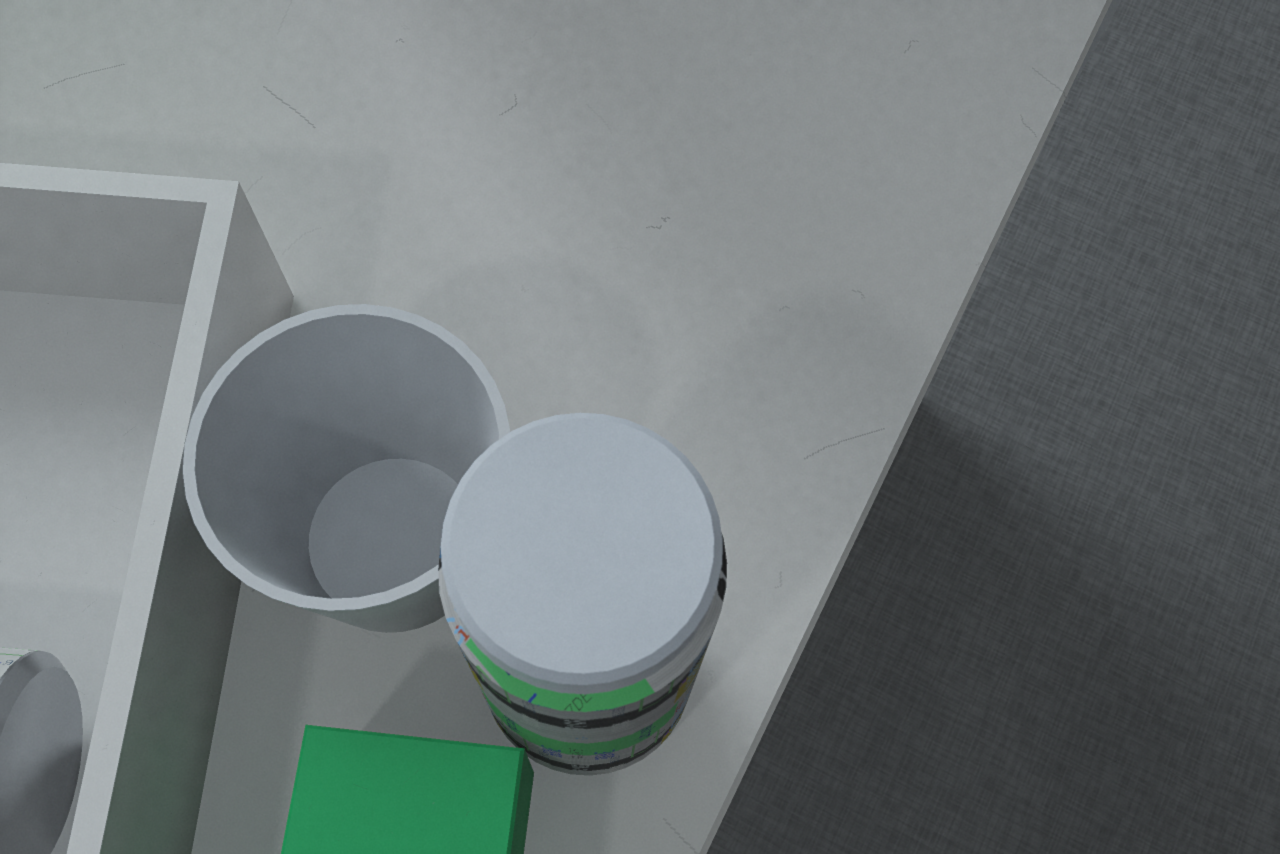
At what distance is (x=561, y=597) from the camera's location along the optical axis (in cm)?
27.4

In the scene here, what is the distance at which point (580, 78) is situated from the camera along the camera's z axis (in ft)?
1.62

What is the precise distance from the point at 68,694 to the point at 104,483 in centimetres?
7.6

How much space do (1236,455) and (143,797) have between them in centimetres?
108.2

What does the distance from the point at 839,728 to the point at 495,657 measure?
877 mm

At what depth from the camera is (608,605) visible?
0.27 metres

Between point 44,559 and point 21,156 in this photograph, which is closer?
point 44,559

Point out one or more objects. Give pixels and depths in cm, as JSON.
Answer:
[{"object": "cup", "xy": [340, 460], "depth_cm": 42.5}]

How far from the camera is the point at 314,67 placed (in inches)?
19.43

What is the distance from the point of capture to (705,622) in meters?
0.29

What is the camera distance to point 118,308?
0.45 m

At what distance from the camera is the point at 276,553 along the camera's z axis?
0.39 metres

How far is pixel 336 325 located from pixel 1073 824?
90.6 cm

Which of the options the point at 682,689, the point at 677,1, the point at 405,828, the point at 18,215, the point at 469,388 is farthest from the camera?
the point at 677,1

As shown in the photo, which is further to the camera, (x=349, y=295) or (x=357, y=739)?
(x=349, y=295)

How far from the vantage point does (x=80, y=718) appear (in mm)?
392

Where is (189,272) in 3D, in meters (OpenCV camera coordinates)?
(-0.146, -0.050, 0.431)

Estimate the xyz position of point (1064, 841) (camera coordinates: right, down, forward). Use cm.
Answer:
(34.3, 33.5, 107.6)
